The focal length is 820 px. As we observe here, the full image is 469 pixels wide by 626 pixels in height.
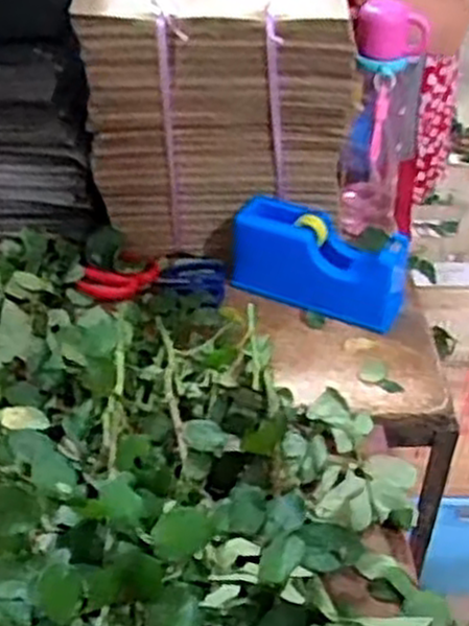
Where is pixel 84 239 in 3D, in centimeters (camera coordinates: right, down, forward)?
(-18.5, -8.6, 105.3)

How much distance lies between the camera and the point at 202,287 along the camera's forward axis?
3.290ft

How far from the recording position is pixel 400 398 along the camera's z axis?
0.863 meters

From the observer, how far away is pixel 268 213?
98.5cm

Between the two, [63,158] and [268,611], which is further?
[63,158]

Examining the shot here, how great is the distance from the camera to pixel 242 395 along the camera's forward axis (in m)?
0.840

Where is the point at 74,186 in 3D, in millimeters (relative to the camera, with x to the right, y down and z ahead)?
(-187, -144, 1014)

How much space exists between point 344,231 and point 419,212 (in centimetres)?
84.5

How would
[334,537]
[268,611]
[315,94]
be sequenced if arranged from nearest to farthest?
[268,611]
[334,537]
[315,94]

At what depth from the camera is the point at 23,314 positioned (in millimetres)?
942

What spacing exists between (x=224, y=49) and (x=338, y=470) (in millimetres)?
461

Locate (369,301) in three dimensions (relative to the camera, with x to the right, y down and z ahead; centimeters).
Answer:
(15.9, -1.2, 96.7)

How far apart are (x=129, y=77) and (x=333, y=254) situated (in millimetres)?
295

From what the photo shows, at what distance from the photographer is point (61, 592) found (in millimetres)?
550

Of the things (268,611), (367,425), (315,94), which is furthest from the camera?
(315,94)

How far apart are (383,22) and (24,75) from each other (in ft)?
1.329

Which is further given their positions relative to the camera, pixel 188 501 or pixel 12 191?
pixel 12 191

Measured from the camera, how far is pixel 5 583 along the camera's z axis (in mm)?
601

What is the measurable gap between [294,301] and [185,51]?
29.7cm

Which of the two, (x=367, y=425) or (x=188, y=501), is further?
(x=367, y=425)

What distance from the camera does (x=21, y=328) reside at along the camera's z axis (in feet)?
3.039

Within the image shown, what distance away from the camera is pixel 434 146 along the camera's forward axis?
1913mm

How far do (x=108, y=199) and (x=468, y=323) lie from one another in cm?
54.4
